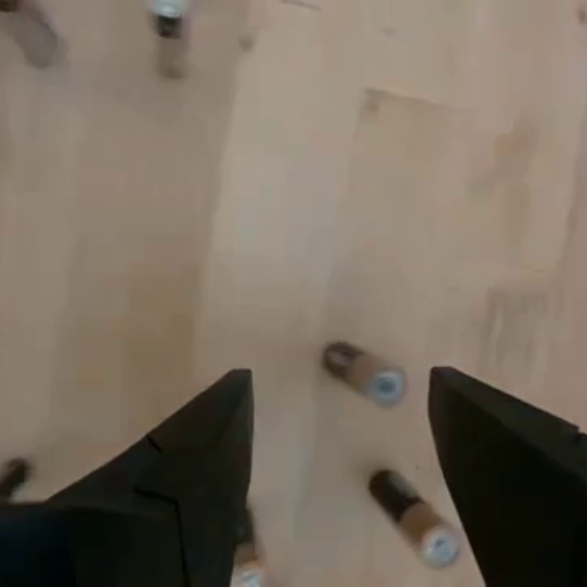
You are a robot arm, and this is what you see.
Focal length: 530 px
(1) Starting from the middle of the photo, should the arm slide left or right to avoid the copper-bodied battery near (432, 537)?
Solution: Left.
(2) What sign is the dark battery near (12, 475)'s horizontal offset from centre if rightward counts as positive, negative or positive?
Solution: Negative.
(3) Taking the dark battery near (12, 475) as zero, is the gripper's sideways error toward the camera's left or right?
Solution: Right.
